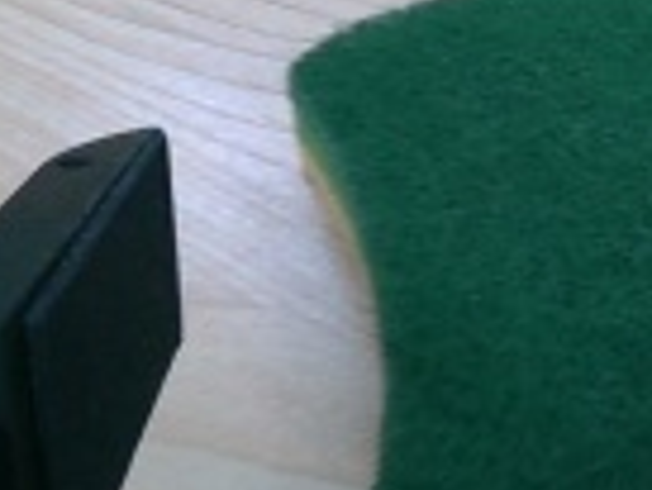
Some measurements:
the point at <483, 68> depth (centimeters): 14.3
the point at <544, 140> camera range (centimeters): 13.7
the point at <644, 164> distance to camera (centimeters): 13.4
front-most of the point at <292, 478>, the point at <69, 54>: point at <292, 478>
the point at <387, 225> distance to camera (centimeters): 13.5
range to the point at <45, 64> (centimeters): 18.5
distance between the point at <45, 64> and the point at <387, 225> (centimeters): 8.2
